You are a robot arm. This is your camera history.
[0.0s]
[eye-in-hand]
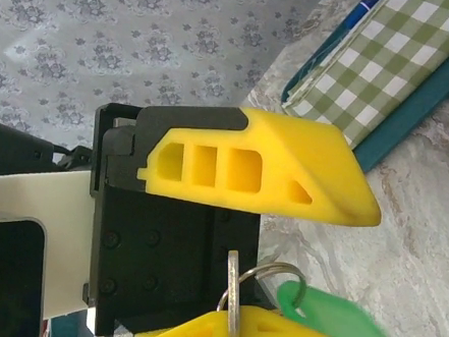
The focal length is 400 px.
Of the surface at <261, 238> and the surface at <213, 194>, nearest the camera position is the surface at <213, 194>.
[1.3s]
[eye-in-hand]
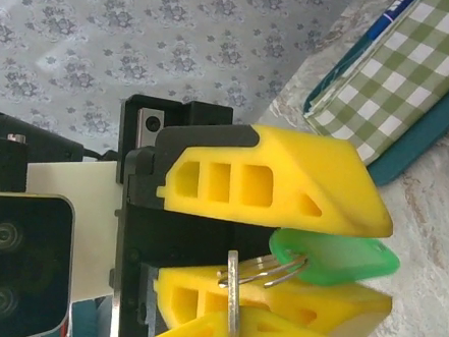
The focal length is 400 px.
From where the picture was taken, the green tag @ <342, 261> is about 10.6 cm away.
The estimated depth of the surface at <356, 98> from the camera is 57.0 cm.
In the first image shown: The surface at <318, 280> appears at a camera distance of 48.2 cm.
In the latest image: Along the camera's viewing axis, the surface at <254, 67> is 74.6 cm out.
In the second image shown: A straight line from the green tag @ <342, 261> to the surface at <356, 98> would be 50.6 cm long.
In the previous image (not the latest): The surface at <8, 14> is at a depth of 56.4 cm.
